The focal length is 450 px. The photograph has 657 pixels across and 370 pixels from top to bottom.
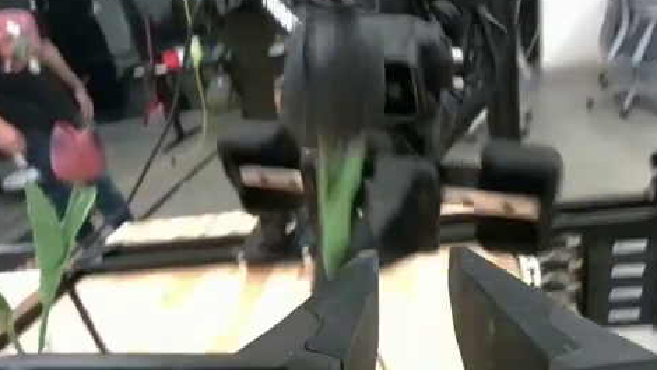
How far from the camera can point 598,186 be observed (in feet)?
7.324

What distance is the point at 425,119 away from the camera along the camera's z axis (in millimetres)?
238

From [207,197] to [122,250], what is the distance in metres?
2.337

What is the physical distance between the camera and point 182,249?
2.659ft

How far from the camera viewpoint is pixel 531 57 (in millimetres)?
4203

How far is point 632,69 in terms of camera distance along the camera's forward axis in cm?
315.6

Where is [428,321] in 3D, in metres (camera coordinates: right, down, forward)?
(0.120, 0.164, 0.532)

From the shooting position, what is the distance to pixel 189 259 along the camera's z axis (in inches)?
30.53

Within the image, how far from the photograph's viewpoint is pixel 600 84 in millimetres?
3713

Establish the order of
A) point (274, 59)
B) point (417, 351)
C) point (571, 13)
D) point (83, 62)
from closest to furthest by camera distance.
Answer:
point (417, 351) < point (274, 59) < point (571, 13) < point (83, 62)

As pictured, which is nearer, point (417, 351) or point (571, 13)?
point (417, 351)

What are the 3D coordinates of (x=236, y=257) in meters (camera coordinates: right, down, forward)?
(-0.145, 0.117, 0.743)

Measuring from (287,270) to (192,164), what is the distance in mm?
3299

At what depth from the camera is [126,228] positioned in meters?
0.961

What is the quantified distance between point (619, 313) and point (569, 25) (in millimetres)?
4029

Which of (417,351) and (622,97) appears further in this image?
(622,97)

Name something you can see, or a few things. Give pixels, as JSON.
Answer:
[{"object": "dark maroon tulip", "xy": [331, 60]}]
